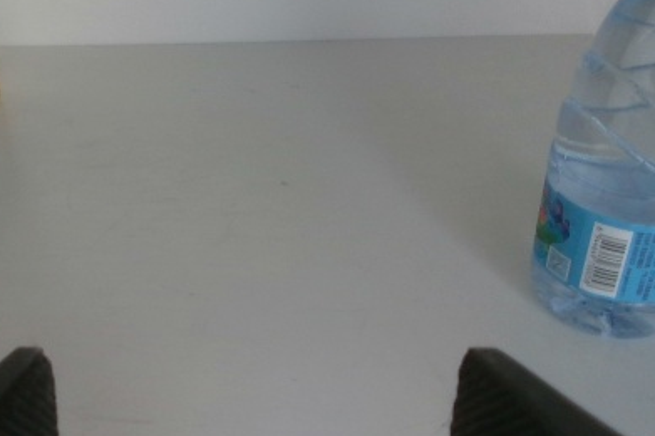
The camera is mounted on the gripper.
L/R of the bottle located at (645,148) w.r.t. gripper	right
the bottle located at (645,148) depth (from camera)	28 cm
